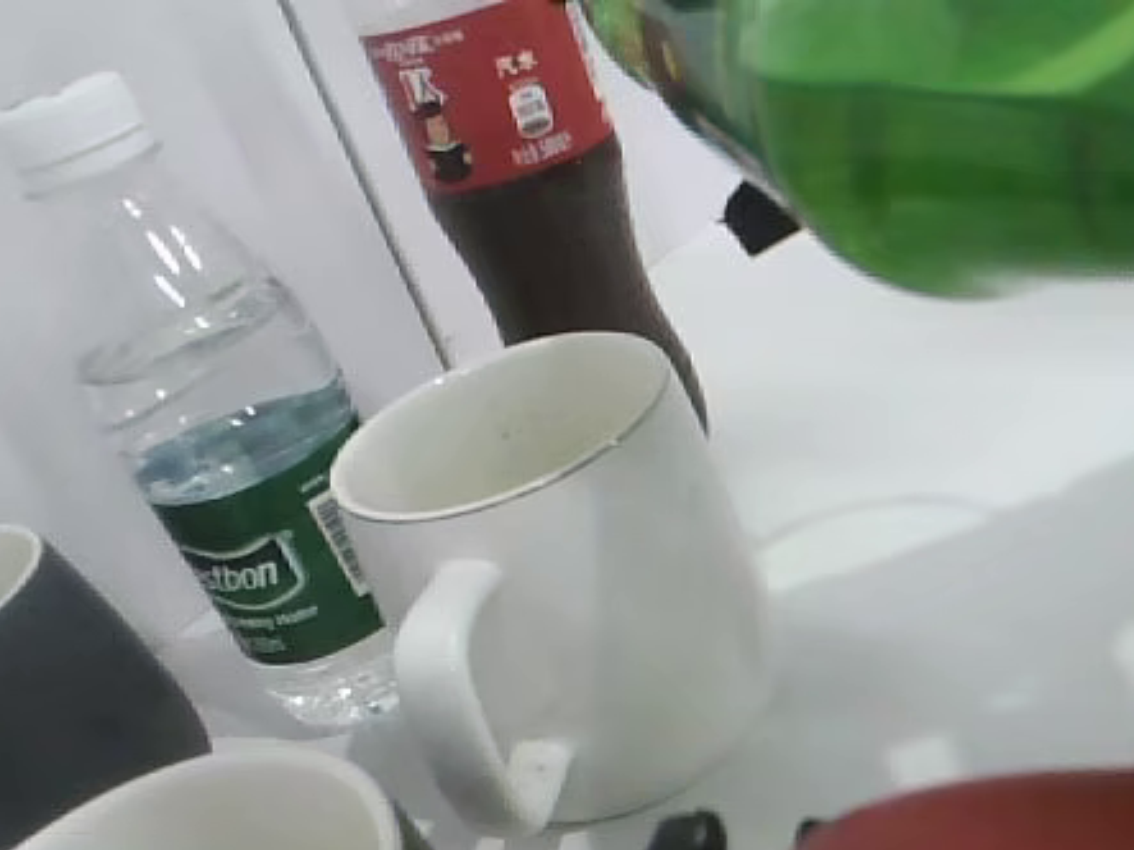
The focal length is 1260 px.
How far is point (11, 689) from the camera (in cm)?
27.5
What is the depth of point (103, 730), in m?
0.294
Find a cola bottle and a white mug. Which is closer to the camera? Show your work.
Cola bottle: at (536, 193), depth ≈ 35.9 cm
White mug: at (561, 577), depth ≈ 25.7 cm
Compare the depths: 25.7 < 35.9
Closer to the camera: white mug
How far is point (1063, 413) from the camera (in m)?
0.379
